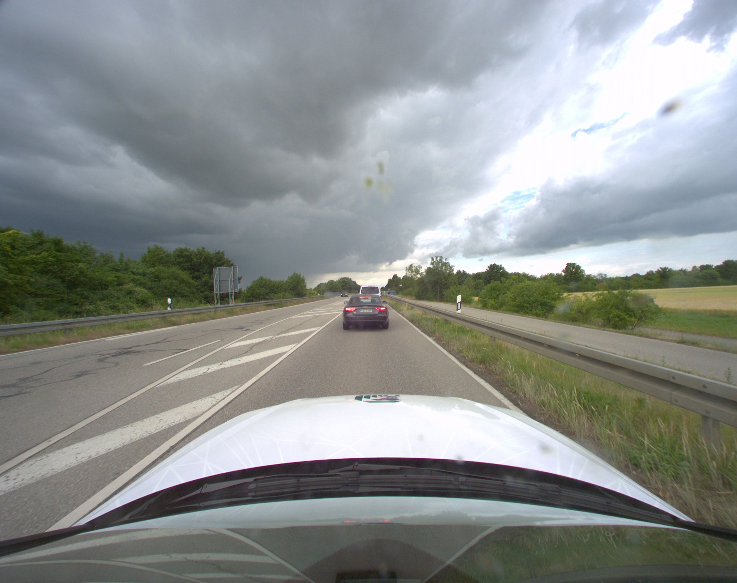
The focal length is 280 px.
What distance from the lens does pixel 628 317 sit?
10.7 meters

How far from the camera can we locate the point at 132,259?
2967cm

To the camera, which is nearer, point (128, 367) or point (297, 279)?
point (128, 367)

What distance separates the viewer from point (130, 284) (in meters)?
22.5

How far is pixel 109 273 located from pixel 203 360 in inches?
962

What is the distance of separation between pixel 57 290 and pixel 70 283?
1743 millimetres

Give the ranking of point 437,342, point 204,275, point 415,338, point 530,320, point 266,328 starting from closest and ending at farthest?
point 437,342 → point 415,338 → point 266,328 → point 530,320 → point 204,275

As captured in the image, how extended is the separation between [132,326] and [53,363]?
5.83m

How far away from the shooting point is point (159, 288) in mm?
26156

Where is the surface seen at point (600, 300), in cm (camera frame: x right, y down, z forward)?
(983, 46, 1193)

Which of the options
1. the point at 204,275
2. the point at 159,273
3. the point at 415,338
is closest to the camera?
the point at 415,338

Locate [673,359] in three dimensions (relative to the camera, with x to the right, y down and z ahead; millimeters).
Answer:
(6389, 1466, 5879)

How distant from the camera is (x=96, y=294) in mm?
19679

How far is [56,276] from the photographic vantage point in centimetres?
1877

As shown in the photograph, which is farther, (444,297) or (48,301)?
(444,297)

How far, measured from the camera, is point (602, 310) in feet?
37.9

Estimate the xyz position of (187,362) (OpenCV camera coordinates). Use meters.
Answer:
(-4.14, 1.59, 6.13)

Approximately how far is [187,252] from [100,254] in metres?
12.0

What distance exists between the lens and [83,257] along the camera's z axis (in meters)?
22.8

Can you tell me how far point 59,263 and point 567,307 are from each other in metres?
31.4

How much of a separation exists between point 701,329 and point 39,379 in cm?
2327

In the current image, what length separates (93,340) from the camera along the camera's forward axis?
30.8ft
